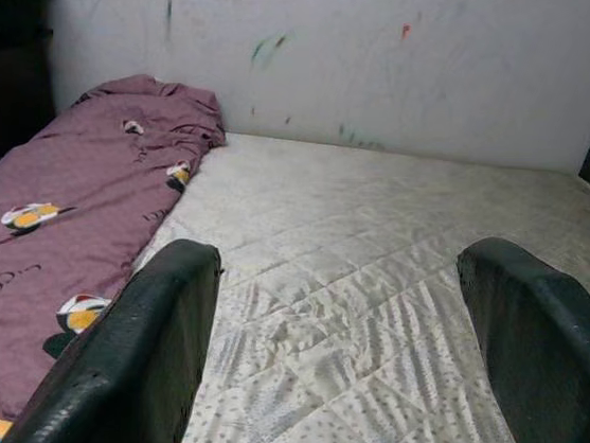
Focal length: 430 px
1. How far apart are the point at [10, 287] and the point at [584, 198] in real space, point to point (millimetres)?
roughly 1436 millimetres
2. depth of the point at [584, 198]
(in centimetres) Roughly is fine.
roughly 126 centimetres
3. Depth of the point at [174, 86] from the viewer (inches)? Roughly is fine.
roughly 53 inches
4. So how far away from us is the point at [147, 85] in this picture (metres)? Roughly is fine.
roughly 1.34 metres
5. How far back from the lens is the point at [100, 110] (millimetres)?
roughly 1242 millimetres
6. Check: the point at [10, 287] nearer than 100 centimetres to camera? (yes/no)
yes
